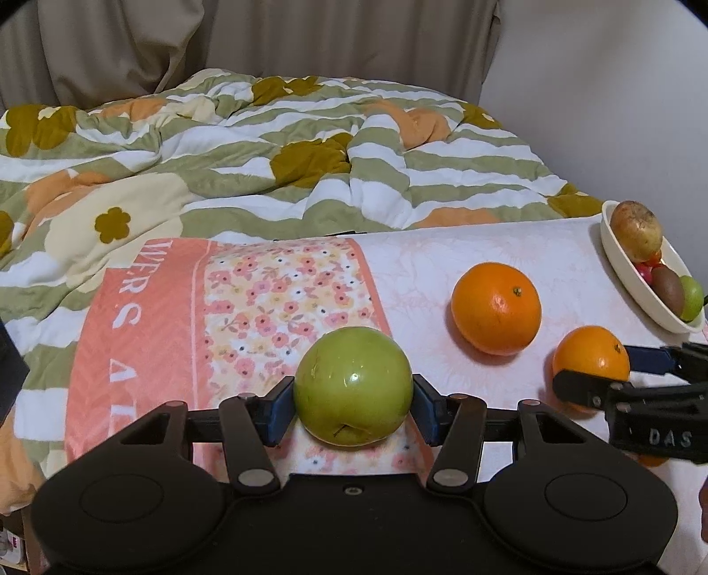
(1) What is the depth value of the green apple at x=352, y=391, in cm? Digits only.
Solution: 12.1
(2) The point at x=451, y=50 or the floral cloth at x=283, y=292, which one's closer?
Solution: floral cloth at x=283, y=292
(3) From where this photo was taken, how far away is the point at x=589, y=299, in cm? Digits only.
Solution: 24.4
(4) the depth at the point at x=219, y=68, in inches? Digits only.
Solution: 33.0
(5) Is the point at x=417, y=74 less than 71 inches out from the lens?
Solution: Yes.
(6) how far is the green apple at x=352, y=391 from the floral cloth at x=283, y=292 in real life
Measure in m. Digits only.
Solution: 0.099
